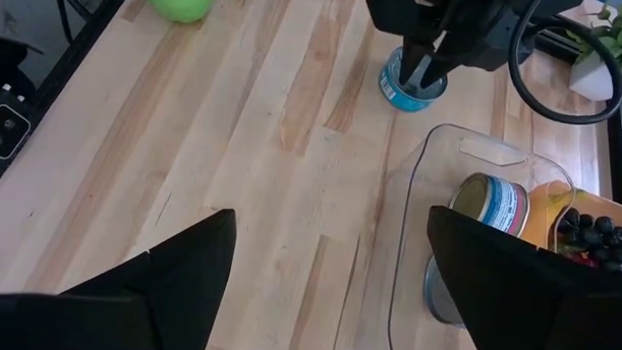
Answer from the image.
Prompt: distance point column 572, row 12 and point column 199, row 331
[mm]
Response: 792 mm

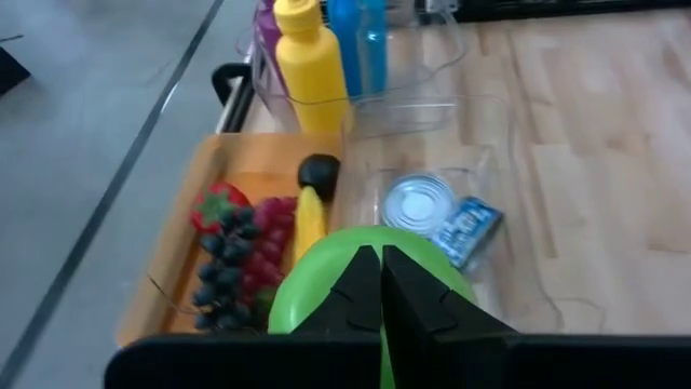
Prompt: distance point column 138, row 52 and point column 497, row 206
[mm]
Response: 2757 mm

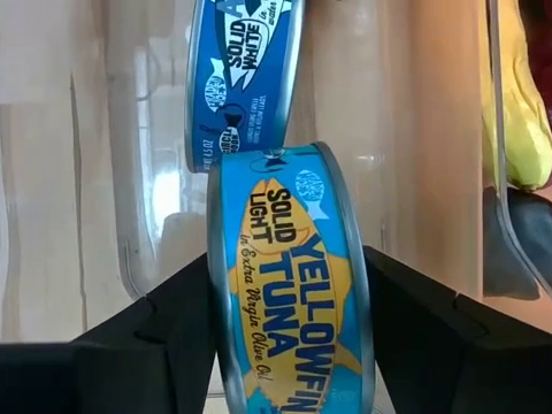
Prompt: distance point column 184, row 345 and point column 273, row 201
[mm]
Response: 36 mm

